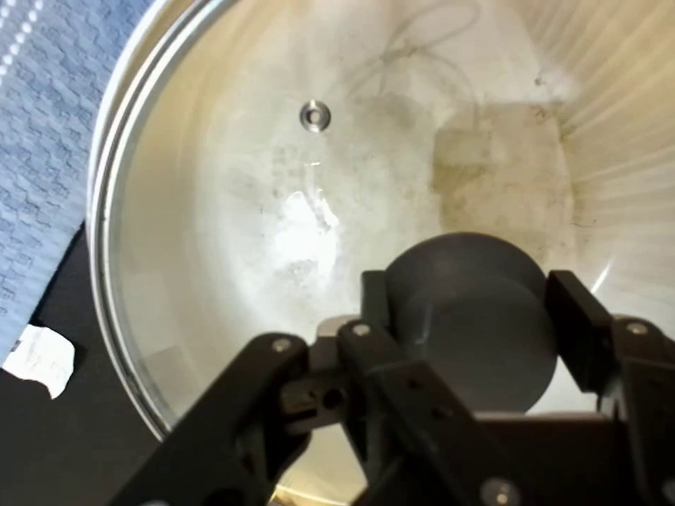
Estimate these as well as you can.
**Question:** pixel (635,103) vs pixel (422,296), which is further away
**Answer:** pixel (635,103)

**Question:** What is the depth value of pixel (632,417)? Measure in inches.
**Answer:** 3.3

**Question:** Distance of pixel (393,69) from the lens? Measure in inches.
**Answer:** 9.4

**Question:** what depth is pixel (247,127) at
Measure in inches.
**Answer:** 9.6

